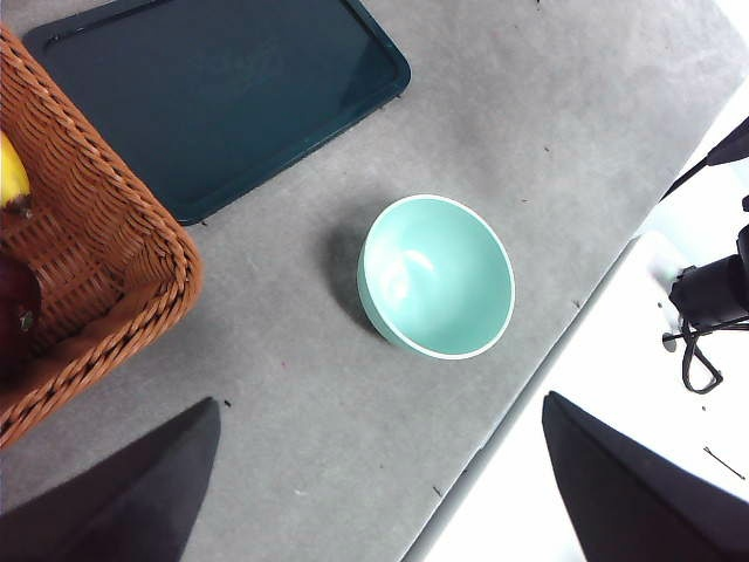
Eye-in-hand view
how far is the plum @ (13, 308) in front of gripper along the direction its pointing
Answer:
Along the gripper's pointing direction, the plum @ (13, 308) lies ahead of the fingertips by 13.9 cm.
Tell me whether the plum @ (13, 308) is left or right of the end effector.
Answer:
For alignment with the plum @ (13, 308), the direction of travel is left.
